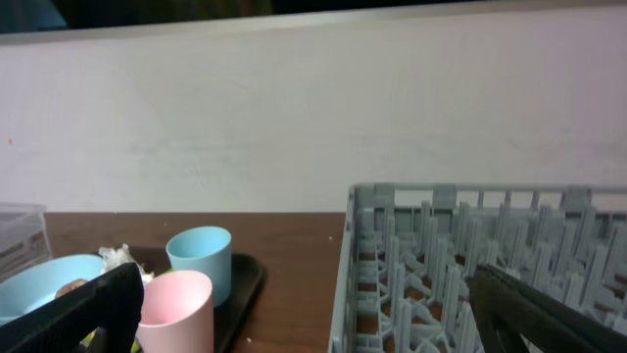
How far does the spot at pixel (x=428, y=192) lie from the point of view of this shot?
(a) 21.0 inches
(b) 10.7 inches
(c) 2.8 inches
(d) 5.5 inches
a
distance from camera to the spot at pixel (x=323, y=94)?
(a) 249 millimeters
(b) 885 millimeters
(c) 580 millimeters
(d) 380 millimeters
c
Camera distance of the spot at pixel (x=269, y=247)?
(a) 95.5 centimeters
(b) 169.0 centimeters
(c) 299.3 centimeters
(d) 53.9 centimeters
d
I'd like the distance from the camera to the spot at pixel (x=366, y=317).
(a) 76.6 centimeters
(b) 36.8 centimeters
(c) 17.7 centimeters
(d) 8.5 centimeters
b
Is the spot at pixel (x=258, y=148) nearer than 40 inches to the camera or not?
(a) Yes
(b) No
a
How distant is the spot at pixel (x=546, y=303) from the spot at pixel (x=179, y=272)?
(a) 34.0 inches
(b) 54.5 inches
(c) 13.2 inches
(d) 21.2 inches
c
